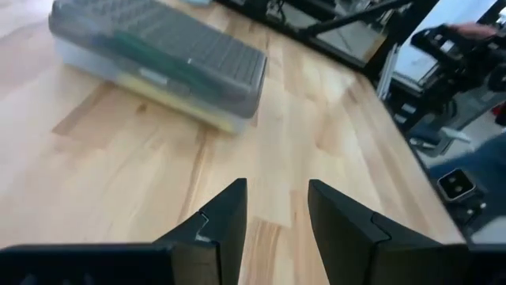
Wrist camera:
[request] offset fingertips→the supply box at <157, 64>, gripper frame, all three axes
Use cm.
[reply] left 10.3, then up 4.5, then forward 15.5
